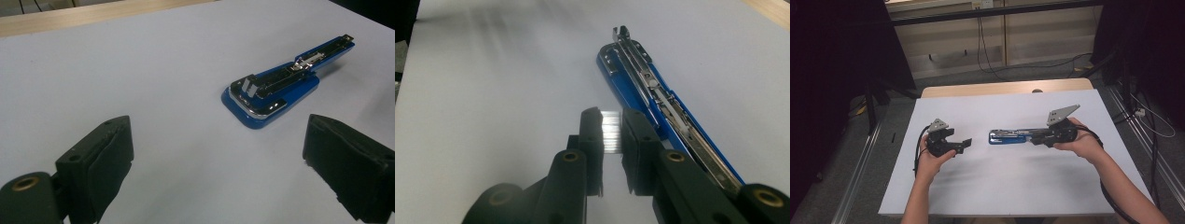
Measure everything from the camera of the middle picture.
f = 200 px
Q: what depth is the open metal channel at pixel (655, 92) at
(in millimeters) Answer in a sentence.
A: Seen from the camera, the open metal channel at pixel (655, 92) lies at a depth of 188 mm.
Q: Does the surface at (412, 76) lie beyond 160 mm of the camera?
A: Yes
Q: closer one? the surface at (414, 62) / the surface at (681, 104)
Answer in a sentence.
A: Between the surface at (414, 62) and the surface at (681, 104), the one closer to the camera is the surface at (681, 104).
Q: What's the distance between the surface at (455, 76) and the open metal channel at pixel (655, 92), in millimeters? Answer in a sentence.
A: The straight-line distance between the surface at (455, 76) and the open metal channel at pixel (655, 92) is 243 mm.
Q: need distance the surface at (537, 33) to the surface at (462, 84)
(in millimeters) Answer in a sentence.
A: The estimated distance from the surface at (462, 84) to the surface at (537, 33) is 124 mm.
